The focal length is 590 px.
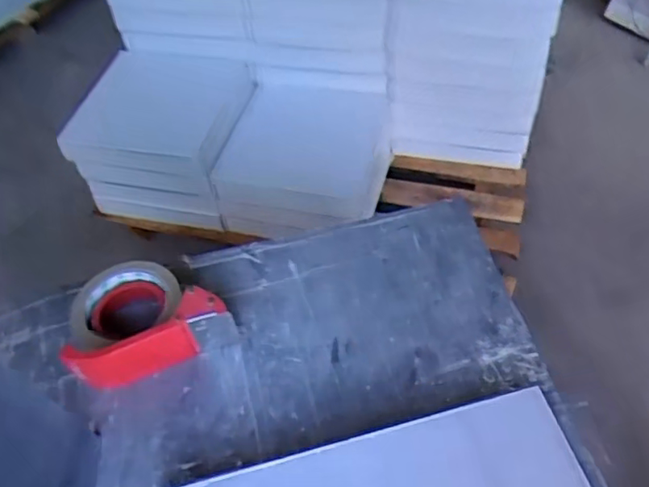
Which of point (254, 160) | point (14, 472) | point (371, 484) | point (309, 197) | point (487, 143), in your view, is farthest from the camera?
point (254, 160)

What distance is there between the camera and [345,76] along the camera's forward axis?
1.390 m

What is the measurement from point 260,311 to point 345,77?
92.5 centimetres

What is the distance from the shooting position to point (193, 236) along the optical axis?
149.2 cm

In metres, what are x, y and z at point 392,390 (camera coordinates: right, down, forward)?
(0.060, 0.131, 0.529)

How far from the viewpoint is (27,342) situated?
0.612m

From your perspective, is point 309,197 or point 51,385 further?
point 309,197

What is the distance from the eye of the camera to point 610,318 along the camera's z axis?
1.373 m

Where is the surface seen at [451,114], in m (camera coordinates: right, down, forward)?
(0.297, -0.303, 1.390)

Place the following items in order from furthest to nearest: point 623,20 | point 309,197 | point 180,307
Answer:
point 623,20 → point 309,197 → point 180,307

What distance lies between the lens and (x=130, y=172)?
54.20 inches

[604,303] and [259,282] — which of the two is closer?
[259,282]

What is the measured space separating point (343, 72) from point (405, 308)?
92.8cm

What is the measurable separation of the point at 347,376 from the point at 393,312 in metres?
0.081

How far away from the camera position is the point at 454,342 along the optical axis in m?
0.555

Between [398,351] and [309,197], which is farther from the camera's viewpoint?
[309,197]

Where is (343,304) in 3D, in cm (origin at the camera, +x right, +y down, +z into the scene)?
(1.9, 6.1, 59.3)

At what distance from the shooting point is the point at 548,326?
53.89 inches

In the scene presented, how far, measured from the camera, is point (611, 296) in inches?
54.90

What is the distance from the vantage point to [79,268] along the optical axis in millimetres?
1525

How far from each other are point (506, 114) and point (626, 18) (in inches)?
37.40

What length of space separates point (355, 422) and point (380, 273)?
0.162 meters

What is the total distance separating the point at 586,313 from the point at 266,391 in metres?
1.070
